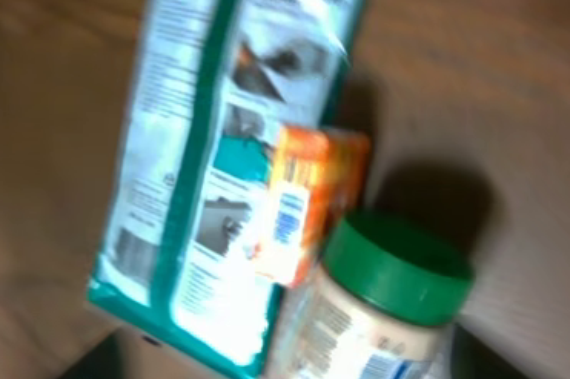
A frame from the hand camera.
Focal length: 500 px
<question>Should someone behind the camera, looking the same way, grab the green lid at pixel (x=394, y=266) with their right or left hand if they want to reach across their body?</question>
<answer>Left</answer>
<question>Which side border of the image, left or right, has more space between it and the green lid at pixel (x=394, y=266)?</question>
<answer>Left</answer>
